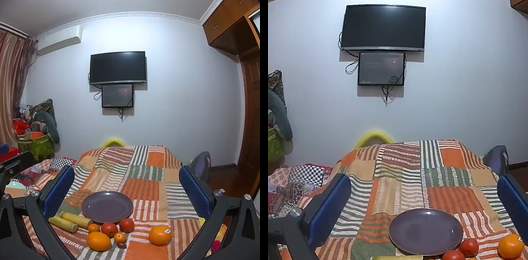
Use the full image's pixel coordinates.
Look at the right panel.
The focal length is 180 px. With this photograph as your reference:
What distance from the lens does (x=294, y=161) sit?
5.255 ft

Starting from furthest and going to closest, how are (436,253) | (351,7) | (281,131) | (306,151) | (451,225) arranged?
(306,151), (281,131), (351,7), (451,225), (436,253)

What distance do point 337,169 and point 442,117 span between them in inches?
43.43

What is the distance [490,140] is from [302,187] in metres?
1.775

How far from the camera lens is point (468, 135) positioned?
1673 millimetres

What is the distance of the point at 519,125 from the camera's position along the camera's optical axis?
1695 mm

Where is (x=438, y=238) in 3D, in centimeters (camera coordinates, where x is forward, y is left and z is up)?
(38.2, -9.4, -28.0)

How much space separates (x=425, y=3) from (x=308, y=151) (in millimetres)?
1820

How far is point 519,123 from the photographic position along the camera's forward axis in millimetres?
1689

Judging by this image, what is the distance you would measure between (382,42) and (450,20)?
27.03 inches

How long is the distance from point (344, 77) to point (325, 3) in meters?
0.816

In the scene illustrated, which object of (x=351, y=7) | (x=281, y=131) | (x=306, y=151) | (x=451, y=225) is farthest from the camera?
(x=306, y=151)

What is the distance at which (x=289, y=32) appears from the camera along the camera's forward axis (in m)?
1.298

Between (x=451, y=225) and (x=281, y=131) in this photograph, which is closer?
(x=451, y=225)

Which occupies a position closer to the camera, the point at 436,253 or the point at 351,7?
the point at 436,253

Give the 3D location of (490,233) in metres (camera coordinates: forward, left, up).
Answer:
(0.369, -0.237, -0.287)

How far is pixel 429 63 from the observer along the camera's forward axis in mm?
1478

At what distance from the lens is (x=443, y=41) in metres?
1.436

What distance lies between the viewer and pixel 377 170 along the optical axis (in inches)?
27.82

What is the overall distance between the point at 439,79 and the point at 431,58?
213 millimetres

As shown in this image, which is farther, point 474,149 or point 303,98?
point 474,149

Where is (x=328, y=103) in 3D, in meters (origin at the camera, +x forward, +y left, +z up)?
(1.502, 0.642, 0.232)

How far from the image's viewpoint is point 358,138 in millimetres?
1599
